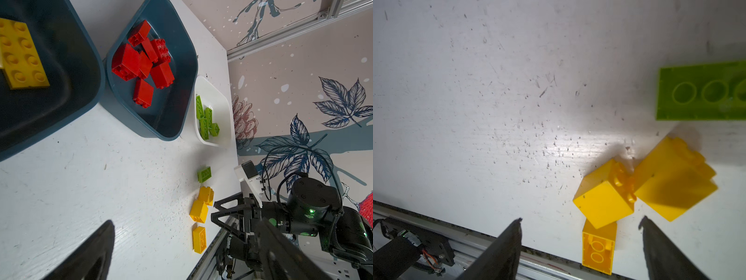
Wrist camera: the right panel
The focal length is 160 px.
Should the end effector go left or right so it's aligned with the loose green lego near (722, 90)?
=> right
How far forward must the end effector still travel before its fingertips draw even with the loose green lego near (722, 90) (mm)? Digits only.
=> 32
